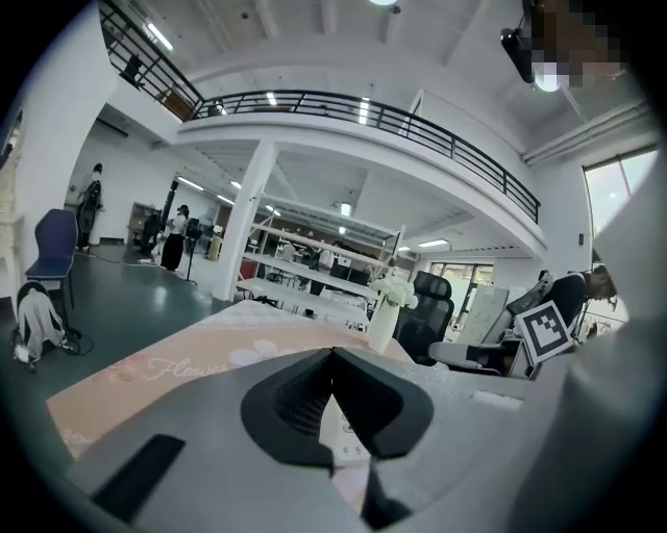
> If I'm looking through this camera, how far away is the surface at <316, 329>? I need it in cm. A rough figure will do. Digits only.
57
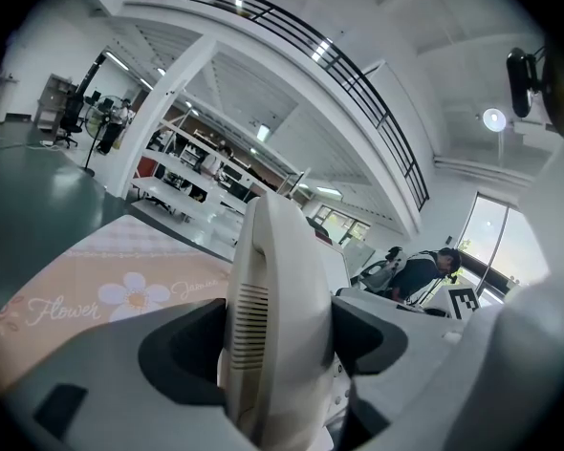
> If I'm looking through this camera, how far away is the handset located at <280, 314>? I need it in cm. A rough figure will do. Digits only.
6
